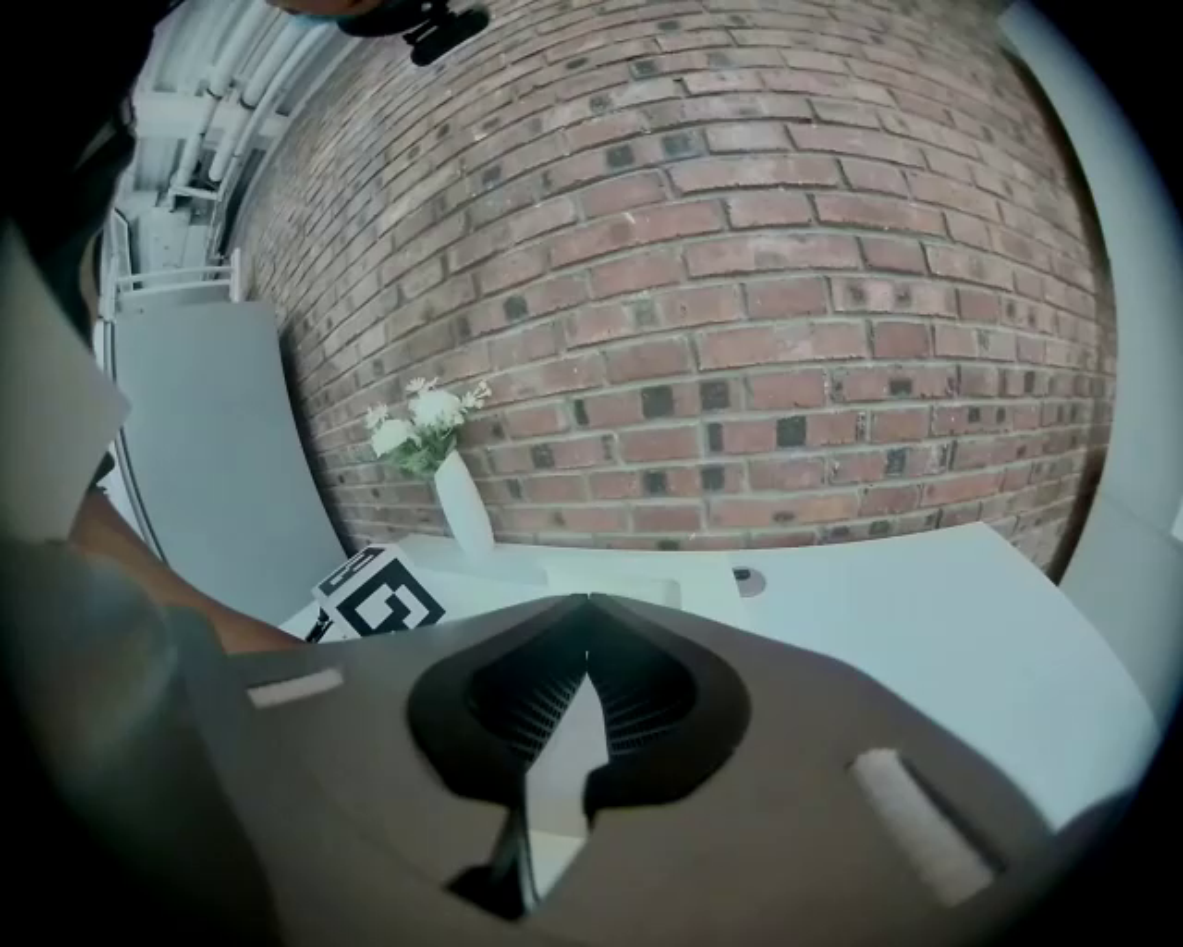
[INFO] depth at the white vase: 46.2 centimeters
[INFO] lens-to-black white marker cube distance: 14.0 centimeters
